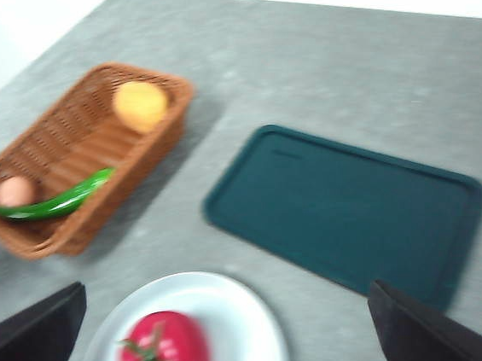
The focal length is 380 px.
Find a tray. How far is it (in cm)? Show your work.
Position in the image: (347, 211)
Opposite edges: (218, 183), (470, 250)
Size in the image = sqrt((470 - 218)^2 + (250 - 183)^2) = 261 px
Actual size: about 26.4 cm
Distance = focal length * actual size / size in the image = 380 * 26.4 / 261 = 38.4 cm
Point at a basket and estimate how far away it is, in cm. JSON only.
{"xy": [75, 142], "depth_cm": 56.4}
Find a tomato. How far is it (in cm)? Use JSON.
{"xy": [160, 357], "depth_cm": 30.2}
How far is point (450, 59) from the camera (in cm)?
49.8
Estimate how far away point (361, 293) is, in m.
0.35
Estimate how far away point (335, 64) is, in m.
0.55
